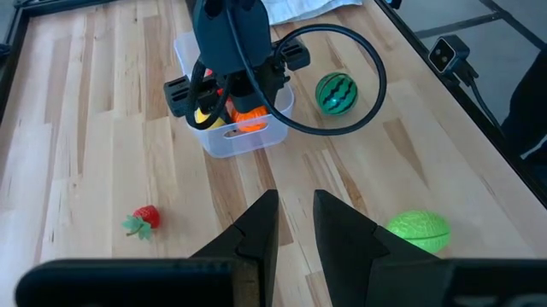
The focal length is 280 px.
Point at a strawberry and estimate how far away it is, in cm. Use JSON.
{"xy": [141, 222], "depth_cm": 33.1}
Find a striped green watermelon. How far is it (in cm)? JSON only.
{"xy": [337, 88], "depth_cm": 39.4}
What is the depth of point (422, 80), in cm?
46.1
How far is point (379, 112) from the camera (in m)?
0.432
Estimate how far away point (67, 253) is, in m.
0.345
